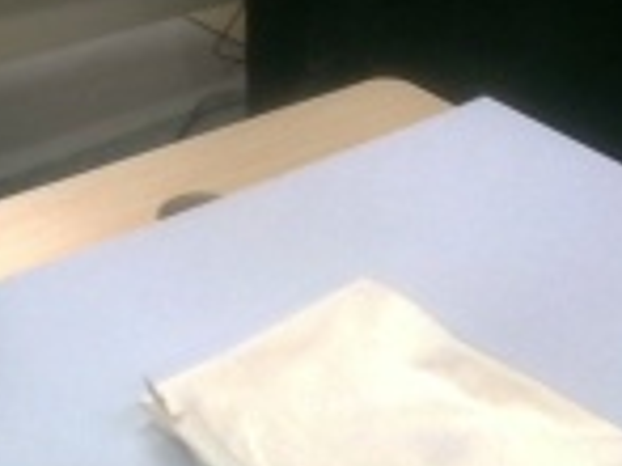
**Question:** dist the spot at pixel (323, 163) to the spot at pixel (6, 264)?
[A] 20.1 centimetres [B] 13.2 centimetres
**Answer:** [A] 20.1 centimetres

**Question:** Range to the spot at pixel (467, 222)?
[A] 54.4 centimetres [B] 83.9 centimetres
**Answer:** [A] 54.4 centimetres

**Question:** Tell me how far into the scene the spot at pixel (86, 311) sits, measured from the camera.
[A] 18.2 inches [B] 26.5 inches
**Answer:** [A] 18.2 inches

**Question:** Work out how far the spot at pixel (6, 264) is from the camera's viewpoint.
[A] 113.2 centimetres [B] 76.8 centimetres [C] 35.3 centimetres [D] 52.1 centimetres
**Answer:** [D] 52.1 centimetres

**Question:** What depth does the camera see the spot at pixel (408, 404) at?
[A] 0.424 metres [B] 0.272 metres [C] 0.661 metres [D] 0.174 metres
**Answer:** [A] 0.424 metres

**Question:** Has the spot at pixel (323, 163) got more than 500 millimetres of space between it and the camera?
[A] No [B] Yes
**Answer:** [B] Yes

